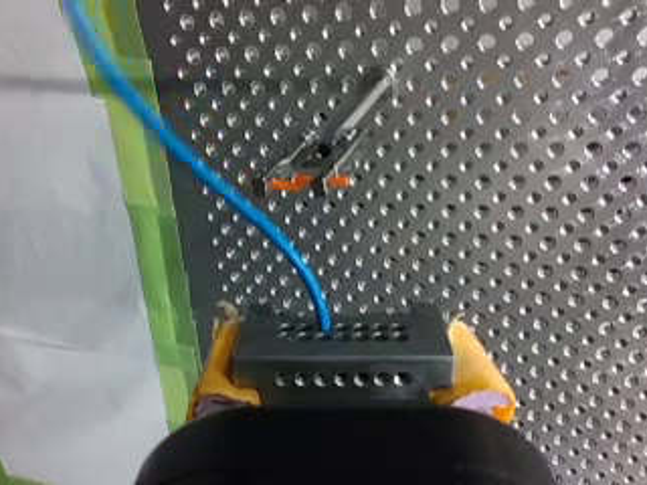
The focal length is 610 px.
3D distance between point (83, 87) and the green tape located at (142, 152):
6 cm.
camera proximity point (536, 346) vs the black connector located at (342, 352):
The black connector located at (342, 352).
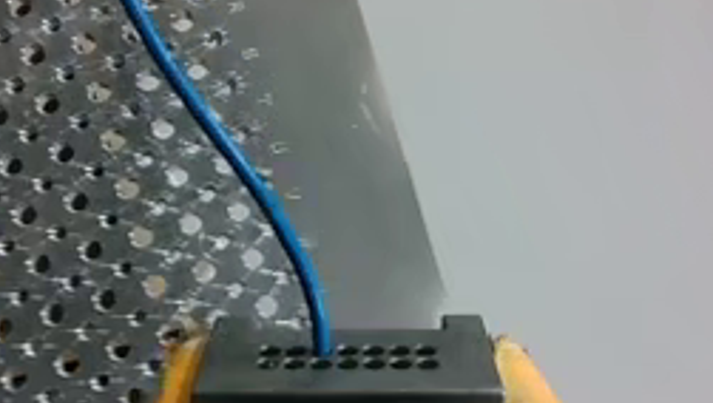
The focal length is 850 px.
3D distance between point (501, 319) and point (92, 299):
17 cm.
